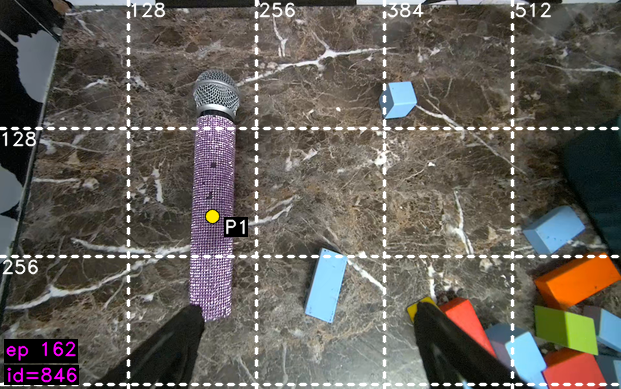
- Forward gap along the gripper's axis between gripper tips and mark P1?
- 10.6 cm
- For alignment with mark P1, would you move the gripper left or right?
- Left
